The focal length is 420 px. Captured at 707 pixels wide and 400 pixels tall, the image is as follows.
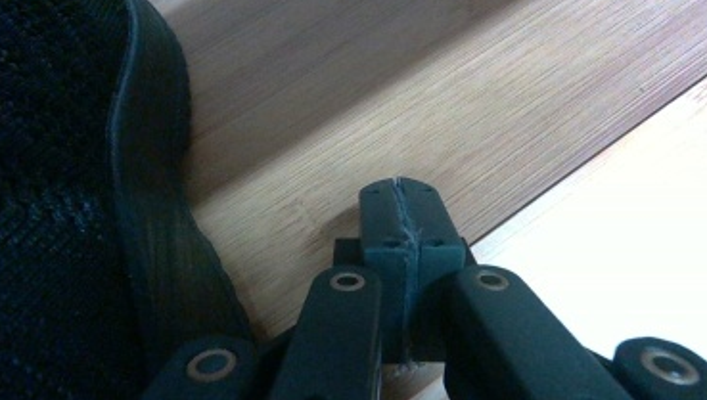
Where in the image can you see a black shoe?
[37, 165]

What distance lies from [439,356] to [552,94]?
0.087 metres

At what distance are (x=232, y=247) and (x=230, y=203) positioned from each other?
1.5 cm

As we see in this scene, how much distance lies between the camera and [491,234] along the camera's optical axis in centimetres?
10.9

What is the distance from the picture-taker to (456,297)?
0.232 ft

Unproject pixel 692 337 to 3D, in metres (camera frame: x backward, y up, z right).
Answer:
(-0.091, -0.031, 0.076)

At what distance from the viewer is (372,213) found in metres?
0.088

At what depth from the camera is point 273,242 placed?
0.398 ft

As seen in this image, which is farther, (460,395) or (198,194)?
(198,194)

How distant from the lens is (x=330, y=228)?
12.0 centimetres

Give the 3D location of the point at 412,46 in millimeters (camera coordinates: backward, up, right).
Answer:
(-143, 53, 20)

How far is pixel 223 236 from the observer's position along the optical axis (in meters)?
0.125

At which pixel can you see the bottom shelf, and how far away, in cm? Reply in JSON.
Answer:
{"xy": [485, 96], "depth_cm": 12.9}

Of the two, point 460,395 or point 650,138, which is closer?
point 460,395

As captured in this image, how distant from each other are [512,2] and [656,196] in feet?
0.262

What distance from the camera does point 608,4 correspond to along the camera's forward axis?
0.134 metres

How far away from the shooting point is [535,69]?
0.129 m

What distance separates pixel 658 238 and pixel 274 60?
0.133 meters

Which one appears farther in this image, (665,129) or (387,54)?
(387,54)
